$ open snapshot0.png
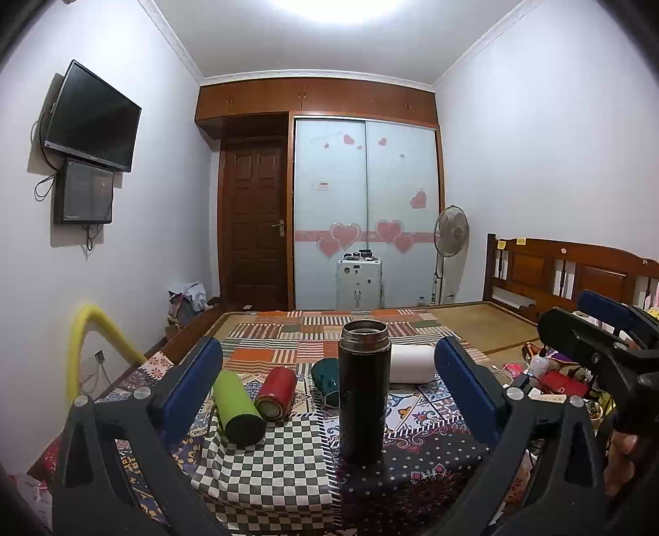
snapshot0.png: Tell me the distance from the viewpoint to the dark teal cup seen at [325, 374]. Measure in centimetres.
~45 cm

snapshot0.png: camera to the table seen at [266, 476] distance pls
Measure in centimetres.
~25 cm

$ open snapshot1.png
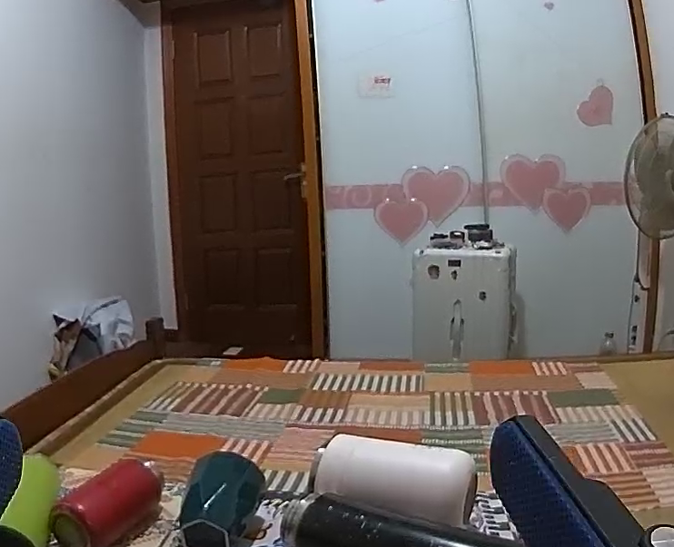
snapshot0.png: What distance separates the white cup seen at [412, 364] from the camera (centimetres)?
~47 cm

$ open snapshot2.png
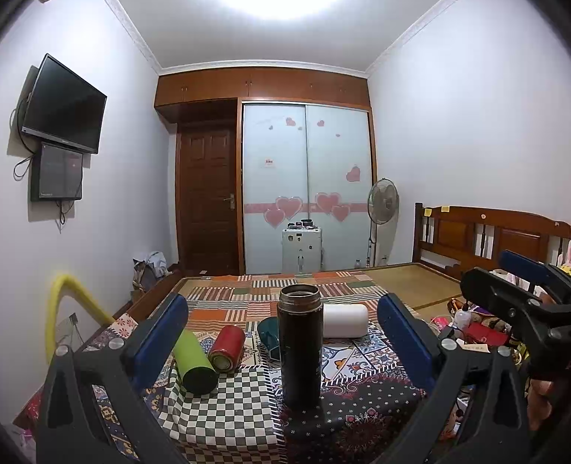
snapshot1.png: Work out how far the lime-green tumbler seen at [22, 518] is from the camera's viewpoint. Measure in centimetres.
~37 cm

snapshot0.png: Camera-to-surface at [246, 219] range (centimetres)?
~285 cm

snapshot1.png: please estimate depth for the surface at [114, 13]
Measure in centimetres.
~256 cm

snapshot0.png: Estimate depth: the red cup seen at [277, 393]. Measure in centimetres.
~39 cm

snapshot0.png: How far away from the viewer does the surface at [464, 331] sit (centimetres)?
~119 cm

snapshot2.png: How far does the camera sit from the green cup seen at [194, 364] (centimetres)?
~32 cm

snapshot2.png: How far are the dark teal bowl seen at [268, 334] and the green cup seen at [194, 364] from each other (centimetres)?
~17 cm

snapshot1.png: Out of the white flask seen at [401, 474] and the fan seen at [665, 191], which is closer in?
the white flask

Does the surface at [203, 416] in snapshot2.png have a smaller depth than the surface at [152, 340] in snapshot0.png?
yes

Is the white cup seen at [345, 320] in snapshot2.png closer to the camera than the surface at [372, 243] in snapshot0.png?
yes

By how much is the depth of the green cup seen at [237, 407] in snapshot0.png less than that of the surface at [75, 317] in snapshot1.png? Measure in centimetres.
170 cm

